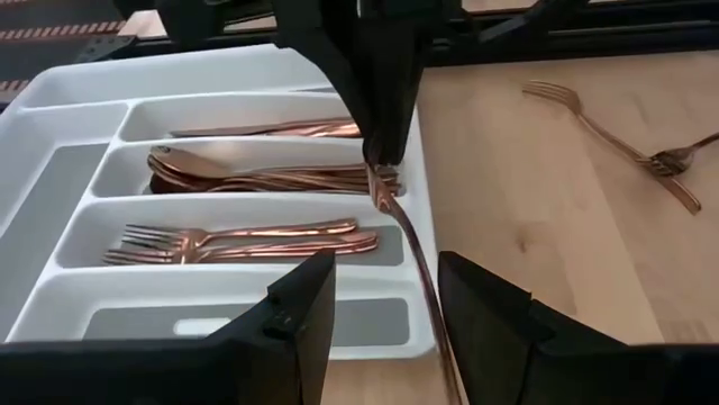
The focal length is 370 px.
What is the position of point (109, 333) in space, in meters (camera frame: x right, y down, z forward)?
(-0.185, 0.093, 0.264)

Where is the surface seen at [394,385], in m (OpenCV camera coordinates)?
(0.020, 0.113, 0.230)

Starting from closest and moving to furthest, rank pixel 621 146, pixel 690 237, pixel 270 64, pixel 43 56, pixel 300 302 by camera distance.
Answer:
pixel 300 302, pixel 690 237, pixel 621 146, pixel 270 64, pixel 43 56

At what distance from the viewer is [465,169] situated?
320 millimetres

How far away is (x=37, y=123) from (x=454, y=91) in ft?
1.368

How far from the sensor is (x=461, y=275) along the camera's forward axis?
0.090 meters

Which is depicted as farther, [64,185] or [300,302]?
[64,185]

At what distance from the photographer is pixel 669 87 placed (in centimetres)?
34.6

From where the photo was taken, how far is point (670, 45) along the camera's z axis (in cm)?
37.7

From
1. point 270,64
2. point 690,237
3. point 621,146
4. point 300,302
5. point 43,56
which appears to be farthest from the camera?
point 43,56

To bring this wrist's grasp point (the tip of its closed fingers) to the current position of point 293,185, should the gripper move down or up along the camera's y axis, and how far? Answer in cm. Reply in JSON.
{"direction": "up", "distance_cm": 3.7}

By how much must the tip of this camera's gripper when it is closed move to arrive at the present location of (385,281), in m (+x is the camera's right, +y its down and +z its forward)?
(0.007, 0.035, 0.151)

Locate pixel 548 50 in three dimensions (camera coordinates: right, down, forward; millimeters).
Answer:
(200, -167, 387)

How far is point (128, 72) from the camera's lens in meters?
0.375

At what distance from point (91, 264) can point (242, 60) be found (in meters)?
0.232

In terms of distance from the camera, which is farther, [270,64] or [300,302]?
[270,64]

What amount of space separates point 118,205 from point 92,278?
0.193ft

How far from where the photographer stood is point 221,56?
0.369 m

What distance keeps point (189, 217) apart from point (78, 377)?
0.279 meters

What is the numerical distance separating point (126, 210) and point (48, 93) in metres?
0.200

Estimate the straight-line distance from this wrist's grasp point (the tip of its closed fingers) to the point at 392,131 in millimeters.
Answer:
94

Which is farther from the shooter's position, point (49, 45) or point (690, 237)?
point (49, 45)

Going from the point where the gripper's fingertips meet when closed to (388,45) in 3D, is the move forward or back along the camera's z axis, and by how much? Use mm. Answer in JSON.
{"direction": "forward", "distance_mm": 43}

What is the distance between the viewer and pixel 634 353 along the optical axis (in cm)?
4.3

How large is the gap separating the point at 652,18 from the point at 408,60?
15.51 inches

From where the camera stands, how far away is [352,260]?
276mm

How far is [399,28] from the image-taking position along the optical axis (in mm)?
145
